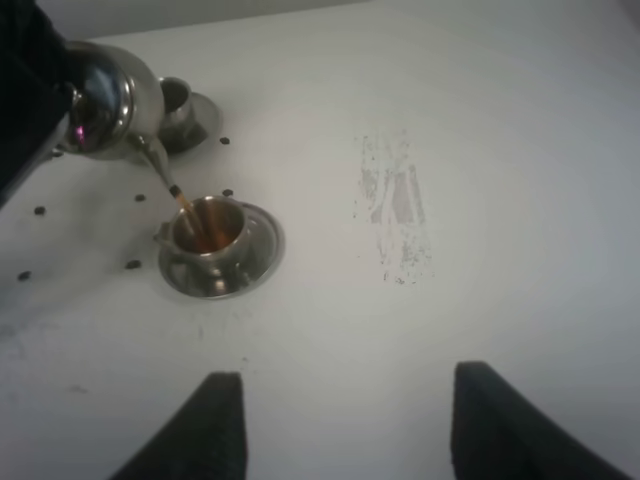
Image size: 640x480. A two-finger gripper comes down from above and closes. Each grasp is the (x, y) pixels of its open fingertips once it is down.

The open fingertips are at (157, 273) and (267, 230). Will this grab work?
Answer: Yes

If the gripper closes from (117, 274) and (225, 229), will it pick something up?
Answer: No

